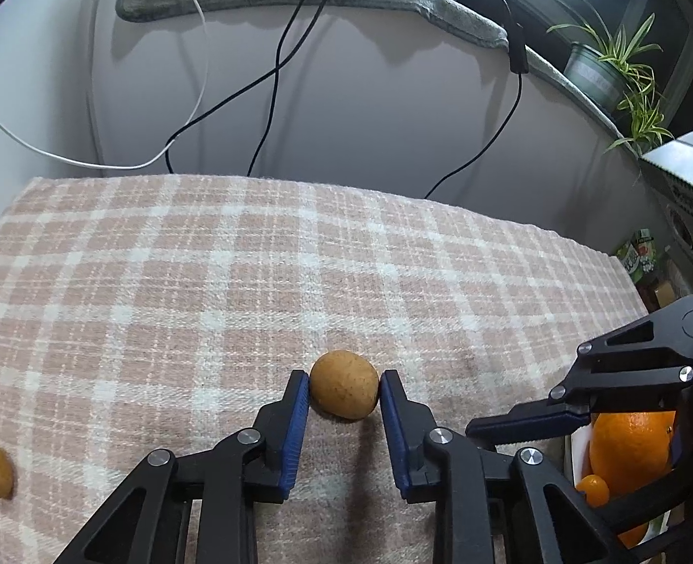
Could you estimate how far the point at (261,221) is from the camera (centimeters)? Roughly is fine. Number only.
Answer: 18
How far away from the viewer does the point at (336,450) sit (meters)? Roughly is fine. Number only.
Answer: 0.11
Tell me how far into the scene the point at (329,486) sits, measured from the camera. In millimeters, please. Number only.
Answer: 101
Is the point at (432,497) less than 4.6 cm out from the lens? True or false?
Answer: False.
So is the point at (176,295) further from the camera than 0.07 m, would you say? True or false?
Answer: True.
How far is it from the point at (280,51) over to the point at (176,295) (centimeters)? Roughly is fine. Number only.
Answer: 28
